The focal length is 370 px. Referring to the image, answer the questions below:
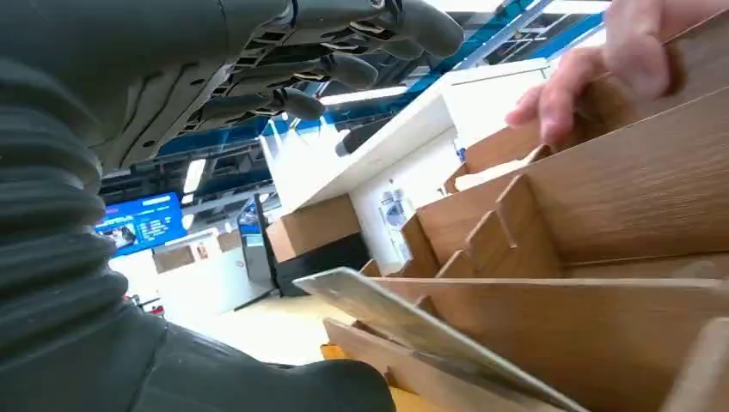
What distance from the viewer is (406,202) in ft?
2.77

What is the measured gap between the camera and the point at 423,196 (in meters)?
0.78
